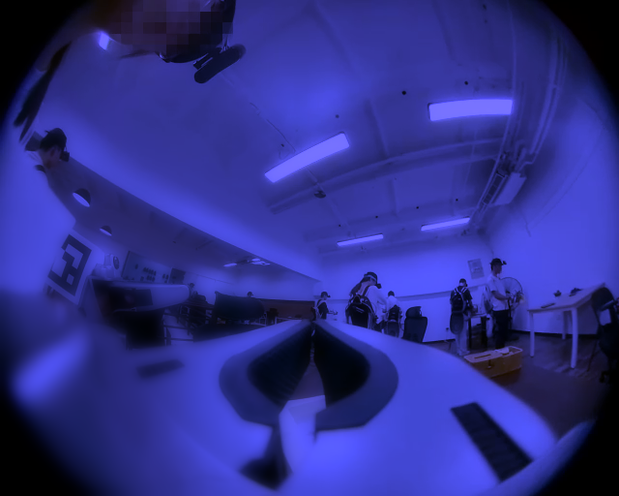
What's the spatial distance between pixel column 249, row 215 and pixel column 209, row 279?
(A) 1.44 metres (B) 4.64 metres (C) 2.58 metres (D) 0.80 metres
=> B
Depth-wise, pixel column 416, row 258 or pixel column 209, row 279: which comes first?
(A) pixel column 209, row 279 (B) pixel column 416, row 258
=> B
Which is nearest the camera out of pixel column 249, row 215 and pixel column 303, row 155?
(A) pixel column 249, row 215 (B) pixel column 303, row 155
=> B
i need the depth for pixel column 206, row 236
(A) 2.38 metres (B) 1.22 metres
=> A
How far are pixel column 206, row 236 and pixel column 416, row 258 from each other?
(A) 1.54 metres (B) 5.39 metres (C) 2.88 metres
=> B
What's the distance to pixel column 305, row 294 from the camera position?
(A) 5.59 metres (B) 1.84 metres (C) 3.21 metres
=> A
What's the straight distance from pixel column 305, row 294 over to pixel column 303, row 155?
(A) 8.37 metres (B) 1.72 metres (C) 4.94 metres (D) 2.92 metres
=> C
